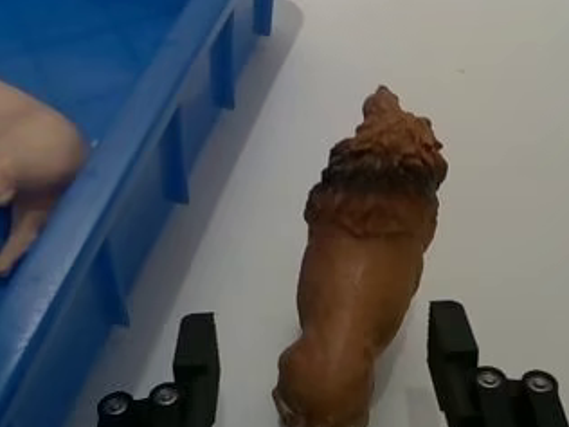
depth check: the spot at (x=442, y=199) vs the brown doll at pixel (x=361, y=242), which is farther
spot at (x=442, y=199)
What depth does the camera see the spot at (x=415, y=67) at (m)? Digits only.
0.294
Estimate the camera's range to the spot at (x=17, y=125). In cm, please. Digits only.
21.2
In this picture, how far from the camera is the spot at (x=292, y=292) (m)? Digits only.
0.226
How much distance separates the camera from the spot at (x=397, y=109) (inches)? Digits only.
7.1
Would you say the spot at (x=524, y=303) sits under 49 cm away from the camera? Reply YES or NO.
YES
